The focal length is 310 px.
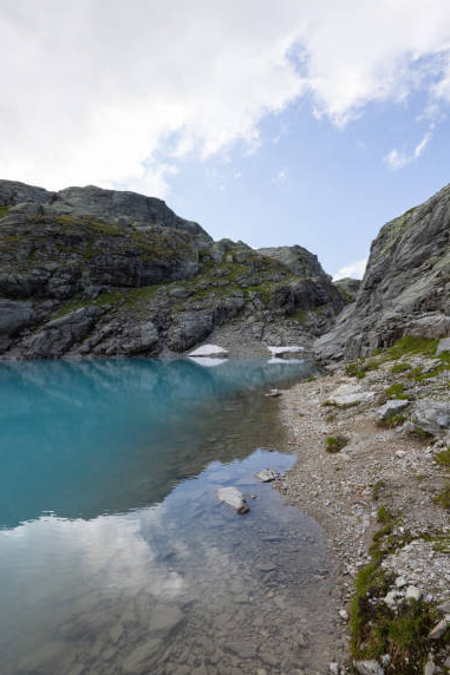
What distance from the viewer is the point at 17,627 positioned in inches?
334

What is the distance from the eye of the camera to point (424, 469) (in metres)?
12.6

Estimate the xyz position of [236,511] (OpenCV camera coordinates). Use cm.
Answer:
(49, 756, 1373)

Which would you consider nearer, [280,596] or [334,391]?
[280,596]

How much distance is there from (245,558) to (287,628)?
9.21 feet

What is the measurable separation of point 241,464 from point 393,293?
4195cm

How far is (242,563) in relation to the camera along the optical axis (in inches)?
413

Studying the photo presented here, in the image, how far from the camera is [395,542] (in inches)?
377

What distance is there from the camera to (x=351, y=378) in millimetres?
31123

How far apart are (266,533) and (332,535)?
7.84 ft

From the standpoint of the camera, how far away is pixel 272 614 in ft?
27.7

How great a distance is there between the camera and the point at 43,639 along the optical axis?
804 cm

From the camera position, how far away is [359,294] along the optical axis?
6278cm

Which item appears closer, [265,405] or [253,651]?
[253,651]

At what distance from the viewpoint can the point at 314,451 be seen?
752 inches

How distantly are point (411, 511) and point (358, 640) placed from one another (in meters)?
4.96

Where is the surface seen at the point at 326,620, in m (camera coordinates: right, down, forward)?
(2.55, 7.15, 8.11)

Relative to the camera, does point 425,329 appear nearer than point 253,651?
No

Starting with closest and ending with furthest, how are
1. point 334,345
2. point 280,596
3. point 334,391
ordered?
point 280,596
point 334,391
point 334,345

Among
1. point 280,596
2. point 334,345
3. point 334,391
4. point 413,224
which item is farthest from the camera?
point 334,345

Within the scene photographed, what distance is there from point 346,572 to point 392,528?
6.78ft

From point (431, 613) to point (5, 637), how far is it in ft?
33.3

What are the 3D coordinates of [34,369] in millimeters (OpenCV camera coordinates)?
(-41697, 7195, 67855)
